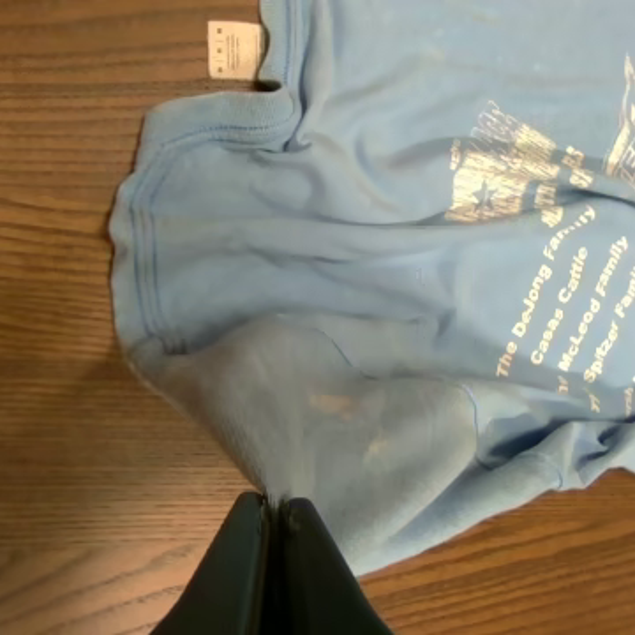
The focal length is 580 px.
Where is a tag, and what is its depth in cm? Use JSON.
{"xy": [224, 50], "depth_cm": 26.8}
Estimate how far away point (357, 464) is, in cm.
26.2
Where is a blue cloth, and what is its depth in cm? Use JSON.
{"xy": [452, 265], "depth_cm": 29.8}
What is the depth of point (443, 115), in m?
0.296
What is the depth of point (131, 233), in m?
0.256
